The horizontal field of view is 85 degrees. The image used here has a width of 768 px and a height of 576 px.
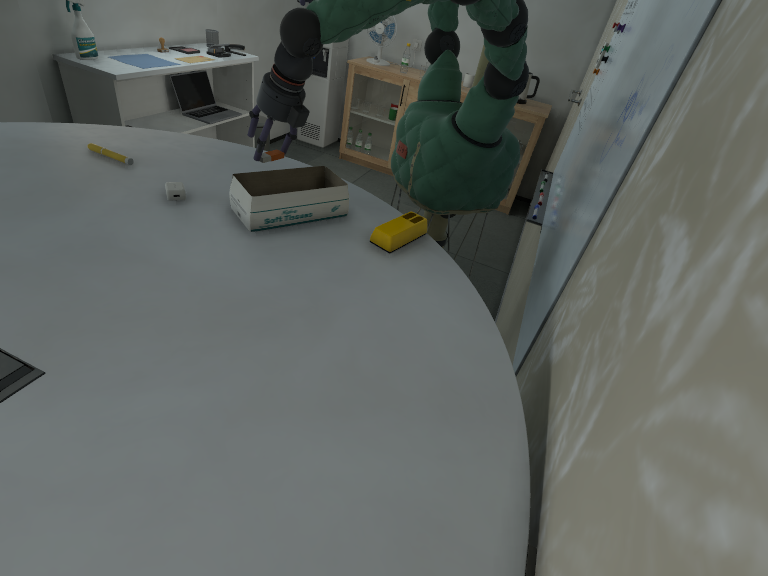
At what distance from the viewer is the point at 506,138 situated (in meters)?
1.291

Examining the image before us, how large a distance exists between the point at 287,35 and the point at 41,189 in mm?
577

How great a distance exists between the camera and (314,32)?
0.701 metres

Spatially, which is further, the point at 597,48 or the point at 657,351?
the point at 597,48

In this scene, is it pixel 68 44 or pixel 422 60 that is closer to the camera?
pixel 68 44

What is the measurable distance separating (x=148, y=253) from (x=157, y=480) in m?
0.428

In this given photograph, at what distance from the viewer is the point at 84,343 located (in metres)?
0.556

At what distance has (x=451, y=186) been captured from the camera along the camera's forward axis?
4.248 ft

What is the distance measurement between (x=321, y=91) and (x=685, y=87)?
12.358 ft

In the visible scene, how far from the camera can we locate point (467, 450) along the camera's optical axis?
1.735 feet

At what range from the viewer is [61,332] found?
1.849ft

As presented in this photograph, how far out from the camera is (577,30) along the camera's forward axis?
10.516ft

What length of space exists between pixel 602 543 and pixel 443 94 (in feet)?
4.343

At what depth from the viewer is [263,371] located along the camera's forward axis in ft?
1.873

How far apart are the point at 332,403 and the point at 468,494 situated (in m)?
0.198

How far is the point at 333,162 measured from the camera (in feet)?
12.970

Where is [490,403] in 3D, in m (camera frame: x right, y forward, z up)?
(0.151, 0.596, -0.164)

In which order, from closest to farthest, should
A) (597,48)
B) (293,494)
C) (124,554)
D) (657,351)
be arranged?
(657,351)
(124,554)
(293,494)
(597,48)

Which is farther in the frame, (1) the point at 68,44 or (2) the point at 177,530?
(1) the point at 68,44

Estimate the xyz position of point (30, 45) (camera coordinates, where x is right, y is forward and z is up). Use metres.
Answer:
(-1.671, 1.982, 1.146)

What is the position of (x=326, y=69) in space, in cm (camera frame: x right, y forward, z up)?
(-52.8, 385.2, 200.6)

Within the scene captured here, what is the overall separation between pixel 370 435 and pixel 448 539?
142 millimetres

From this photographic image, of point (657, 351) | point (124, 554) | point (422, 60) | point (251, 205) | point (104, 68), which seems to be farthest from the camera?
point (422, 60)
